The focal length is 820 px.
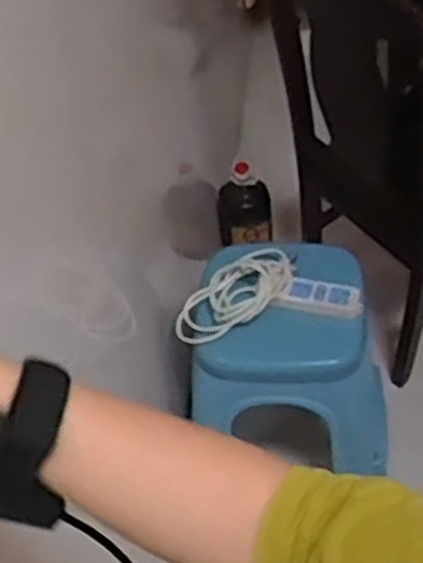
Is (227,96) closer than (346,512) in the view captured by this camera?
No

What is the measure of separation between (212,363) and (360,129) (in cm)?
45.6

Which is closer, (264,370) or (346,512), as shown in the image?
(346,512)

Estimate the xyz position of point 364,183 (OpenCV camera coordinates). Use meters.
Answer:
(0.274, -0.176, 1.463)

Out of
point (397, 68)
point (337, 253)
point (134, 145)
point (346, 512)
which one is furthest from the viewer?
point (134, 145)

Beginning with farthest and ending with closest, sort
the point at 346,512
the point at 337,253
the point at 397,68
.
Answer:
the point at 337,253 > the point at 397,68 > the point at 346,512

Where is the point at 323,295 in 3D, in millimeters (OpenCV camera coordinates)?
(181, 23, 1317)

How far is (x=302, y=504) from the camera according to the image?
399mm

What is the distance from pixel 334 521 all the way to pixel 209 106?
1624mm

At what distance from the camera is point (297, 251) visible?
1.384 meters

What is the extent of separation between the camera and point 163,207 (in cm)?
186.4

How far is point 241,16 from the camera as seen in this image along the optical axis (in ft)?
7.440

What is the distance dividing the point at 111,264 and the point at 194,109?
0.557 meters

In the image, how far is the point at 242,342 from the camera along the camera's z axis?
1299mm

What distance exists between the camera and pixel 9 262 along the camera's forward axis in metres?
1.393

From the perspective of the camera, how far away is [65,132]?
1.581 meters

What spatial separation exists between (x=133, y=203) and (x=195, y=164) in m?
0.189

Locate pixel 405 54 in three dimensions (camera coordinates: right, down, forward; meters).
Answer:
(0.286, -0.336, 1.205)

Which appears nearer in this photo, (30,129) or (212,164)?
(30,129)

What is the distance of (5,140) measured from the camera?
142.3 cm

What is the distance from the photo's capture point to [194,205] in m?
1.896

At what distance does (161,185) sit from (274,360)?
0.671 metres

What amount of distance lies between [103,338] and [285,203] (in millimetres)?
891
